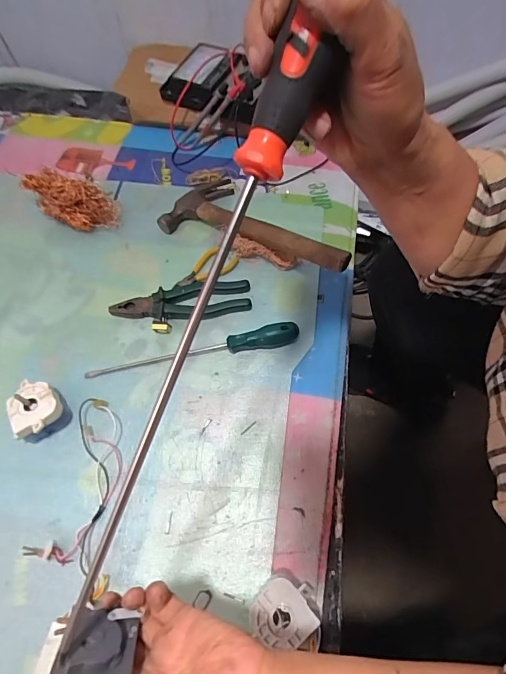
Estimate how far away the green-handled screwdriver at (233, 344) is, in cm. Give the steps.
Edges: (85, 374), (300, 331)
Physical size across the line of sight ≈ 29.2 cm
Size in pixels = √((300 - 85)² + (374 - 331)²) = 219 px
Focal length ≈ 410 px
Distance from the camera = focal length × physical size / size in pixels = 410 × 29.2 / 219 = 54.7 cm
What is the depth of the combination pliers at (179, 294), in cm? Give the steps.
Edges: (108, 307), (250, 300)
Physical size across the line of sight ≈ 20.2 cm
Size in pixels = √((250 - 108)² + (307 - 300)²) = 142 px
Distance from the camera = focal length × physical size / size in pixels = 410 × 20.2 / 142 = 58.3 cm
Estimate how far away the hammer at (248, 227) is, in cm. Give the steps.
Edges: (159, 217), (350, 258)
Physical size across the line of sight ≈ 28.3 cm
Size in pixels = √((350 - 159)² + (258 - 217)²) = 195 px
Distance from the camera = focal length × physical size / size in pixels = 410 × 28.3 / 195 = 59.5 cm
